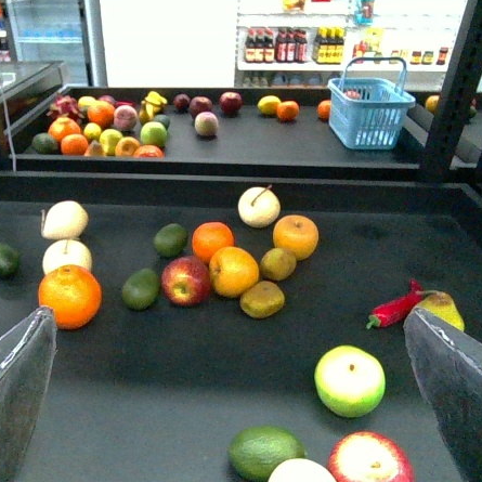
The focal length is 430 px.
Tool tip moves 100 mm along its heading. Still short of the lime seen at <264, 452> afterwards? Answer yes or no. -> Yes.
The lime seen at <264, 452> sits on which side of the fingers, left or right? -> Right.
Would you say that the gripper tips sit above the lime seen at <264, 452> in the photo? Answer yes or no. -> Yes.
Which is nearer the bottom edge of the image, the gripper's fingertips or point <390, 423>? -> Point <390, 423>.
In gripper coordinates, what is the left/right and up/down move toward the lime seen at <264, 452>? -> Right: 70 mm, then down: 373 mm.
